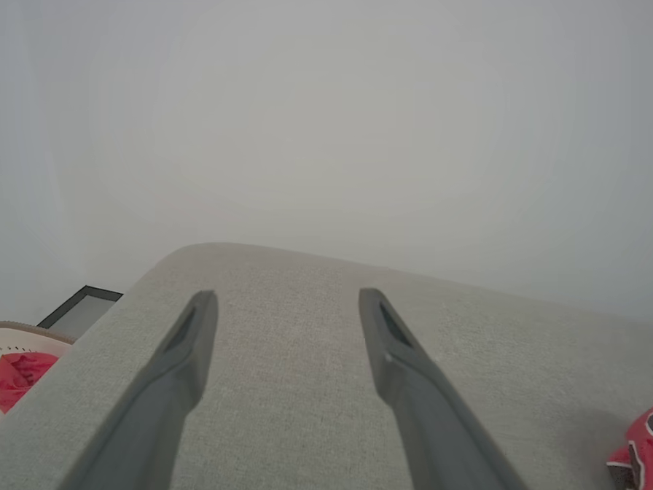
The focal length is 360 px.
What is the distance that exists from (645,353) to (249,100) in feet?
2.00

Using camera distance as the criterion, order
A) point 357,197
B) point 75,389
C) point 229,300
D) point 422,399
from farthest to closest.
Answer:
point 357,197
point 229,300
point 75,389
point 422,399

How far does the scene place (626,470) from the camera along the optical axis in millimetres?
261

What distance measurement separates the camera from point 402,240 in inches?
26.32

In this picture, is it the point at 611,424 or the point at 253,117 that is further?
the point at 253,117

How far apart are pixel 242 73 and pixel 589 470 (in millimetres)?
614

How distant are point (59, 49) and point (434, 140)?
0.66 m

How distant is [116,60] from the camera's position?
22.31 inches

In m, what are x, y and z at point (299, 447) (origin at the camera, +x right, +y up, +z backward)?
(-0.019, -0.146, -0.255)

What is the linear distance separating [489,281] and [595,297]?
190 mm

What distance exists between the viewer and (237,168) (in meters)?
0.64

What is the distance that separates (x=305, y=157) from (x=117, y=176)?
390mm

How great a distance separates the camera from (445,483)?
5.8 centimetres

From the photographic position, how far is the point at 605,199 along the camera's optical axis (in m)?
0.59

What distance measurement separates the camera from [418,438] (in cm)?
6.8

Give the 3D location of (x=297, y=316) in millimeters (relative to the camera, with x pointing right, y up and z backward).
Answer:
(-31, -76, -376)

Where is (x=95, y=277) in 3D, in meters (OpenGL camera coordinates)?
(-0.572, -0.081, -0.831)

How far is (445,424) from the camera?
2.59 inches

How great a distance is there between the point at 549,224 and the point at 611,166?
0.12 metres

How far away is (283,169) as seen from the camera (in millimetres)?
627

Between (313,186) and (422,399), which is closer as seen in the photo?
(422,399)

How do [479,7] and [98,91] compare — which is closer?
[479,7]

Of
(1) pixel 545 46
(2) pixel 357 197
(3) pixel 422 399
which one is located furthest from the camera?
(2) pixel 357 197
